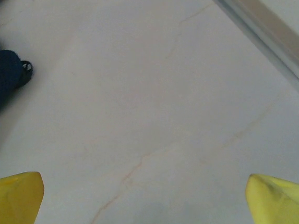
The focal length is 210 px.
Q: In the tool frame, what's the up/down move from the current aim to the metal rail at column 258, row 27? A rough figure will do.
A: Up by 49 millimeters
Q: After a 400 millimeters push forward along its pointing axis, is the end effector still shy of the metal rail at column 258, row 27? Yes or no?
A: No
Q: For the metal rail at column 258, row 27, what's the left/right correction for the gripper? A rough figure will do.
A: Right by 155 millimeters
